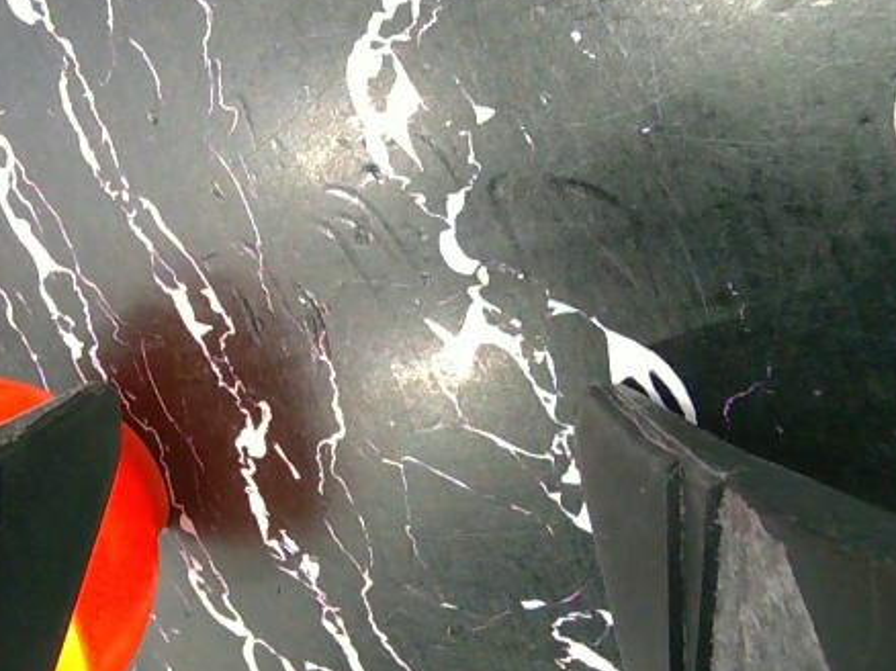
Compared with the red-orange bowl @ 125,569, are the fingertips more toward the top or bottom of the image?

Top.

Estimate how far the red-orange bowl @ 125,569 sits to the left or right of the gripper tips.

64 millimeters left.

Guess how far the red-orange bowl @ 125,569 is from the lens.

218 millimeters.

